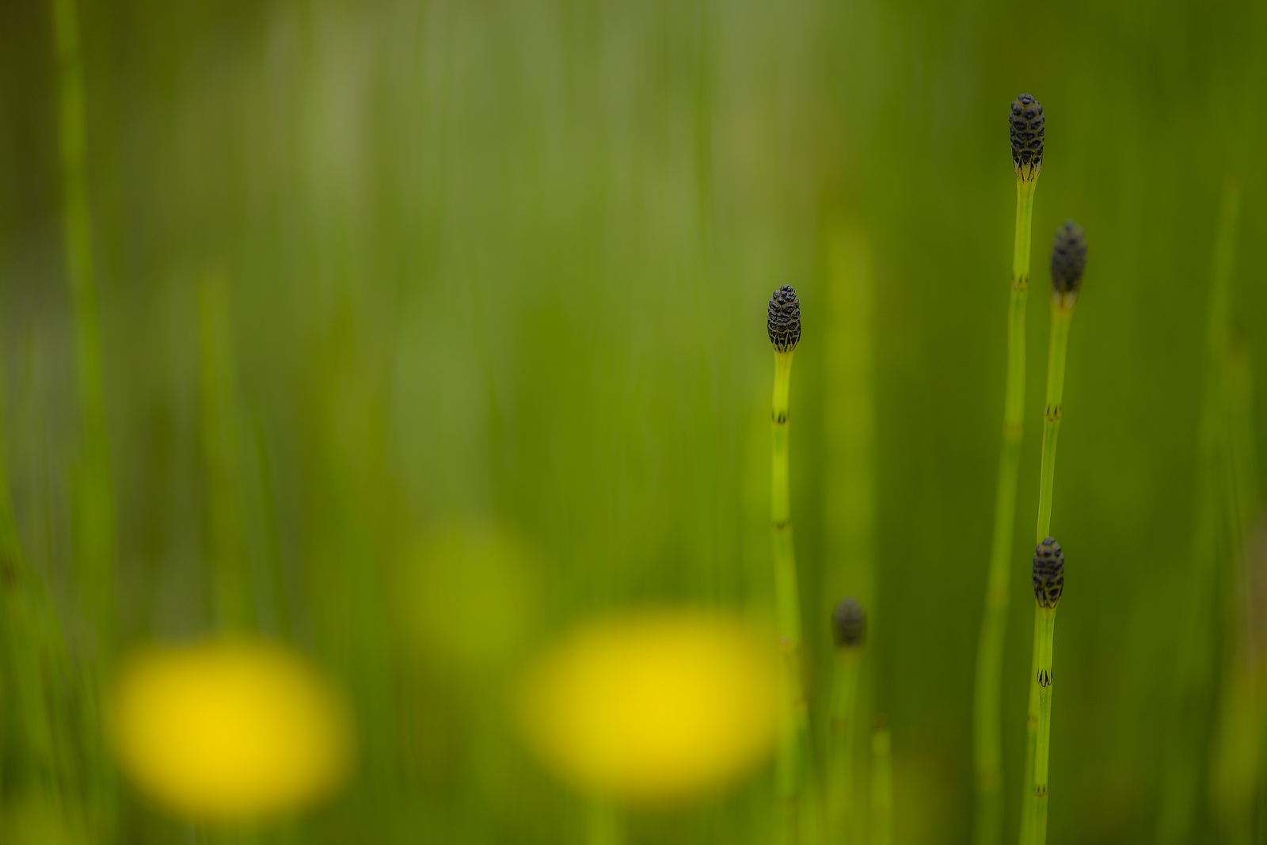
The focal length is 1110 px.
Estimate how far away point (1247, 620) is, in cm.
22.3
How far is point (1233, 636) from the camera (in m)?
0.228
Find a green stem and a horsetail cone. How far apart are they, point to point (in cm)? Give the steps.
Green stem: at (1053, 408), depth ≈ 16.3 cm
Horsetail cone: at (1026, 135), depth ≈ 15.5 cm
Gap in the image plane ≈ 3.9 cm
Depth gap = 16.3 - 15.5 = 0.8 cm
Straight-line distance = √(gap in the image plane² + depth gap²) = √(3.9² + 0.8²) = 4.0 cm
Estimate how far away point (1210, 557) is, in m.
0.220
